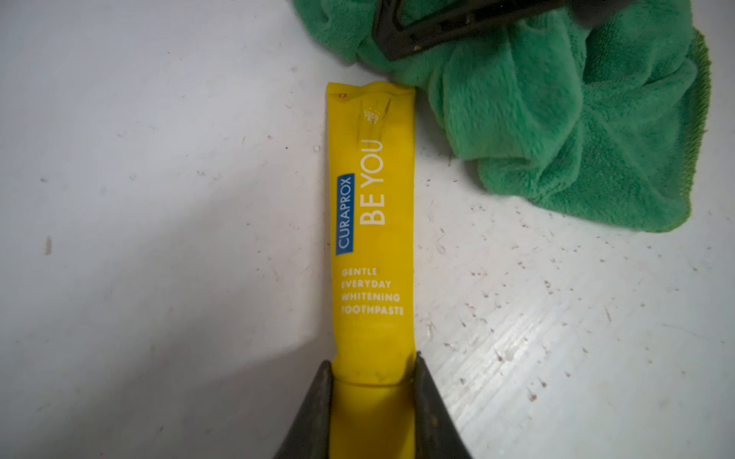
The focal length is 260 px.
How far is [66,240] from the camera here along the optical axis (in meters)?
0.112

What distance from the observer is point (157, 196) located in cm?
11.8

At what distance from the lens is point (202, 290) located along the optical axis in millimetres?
108

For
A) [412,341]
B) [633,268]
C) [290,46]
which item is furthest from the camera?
[290,46]

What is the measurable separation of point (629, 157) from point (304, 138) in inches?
5.82

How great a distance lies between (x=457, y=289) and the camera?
110 millimetres

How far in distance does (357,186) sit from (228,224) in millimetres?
61

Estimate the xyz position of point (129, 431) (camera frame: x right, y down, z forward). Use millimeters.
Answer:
(-88, 71, 95)

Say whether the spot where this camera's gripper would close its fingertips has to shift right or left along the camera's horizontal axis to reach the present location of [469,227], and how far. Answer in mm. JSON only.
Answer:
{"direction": "right", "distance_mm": 47}

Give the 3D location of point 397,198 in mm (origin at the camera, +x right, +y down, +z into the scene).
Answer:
(13, -10, 105)

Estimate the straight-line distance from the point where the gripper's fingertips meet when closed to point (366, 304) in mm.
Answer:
25

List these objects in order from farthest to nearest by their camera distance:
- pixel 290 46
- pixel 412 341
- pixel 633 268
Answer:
pixel 290 46 > pixel 633 268 > pixel 412 341

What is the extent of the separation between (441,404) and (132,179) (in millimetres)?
154

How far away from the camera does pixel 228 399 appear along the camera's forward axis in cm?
9.8

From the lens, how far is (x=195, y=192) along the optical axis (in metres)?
0.119

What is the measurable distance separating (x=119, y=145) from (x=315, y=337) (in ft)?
0.421

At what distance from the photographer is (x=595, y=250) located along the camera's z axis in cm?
11.6

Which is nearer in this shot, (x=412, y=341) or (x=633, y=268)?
(x=412, y=341)

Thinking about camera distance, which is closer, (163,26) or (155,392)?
(155,392)

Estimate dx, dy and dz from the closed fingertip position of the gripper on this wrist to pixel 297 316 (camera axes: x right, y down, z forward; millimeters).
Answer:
(-28, -15, 11)

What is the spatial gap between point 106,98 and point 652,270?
273 mm

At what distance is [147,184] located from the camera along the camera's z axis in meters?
0.119

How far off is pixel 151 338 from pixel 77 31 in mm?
167

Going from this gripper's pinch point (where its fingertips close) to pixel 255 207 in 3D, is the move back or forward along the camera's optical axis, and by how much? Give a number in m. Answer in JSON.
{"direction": "forward", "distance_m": 0.022}

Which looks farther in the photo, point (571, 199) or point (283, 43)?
point (283, 43)

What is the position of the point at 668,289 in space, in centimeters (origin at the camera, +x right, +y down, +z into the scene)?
(13.2, 2.6, 11.2)

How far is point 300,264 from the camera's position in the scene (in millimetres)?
112
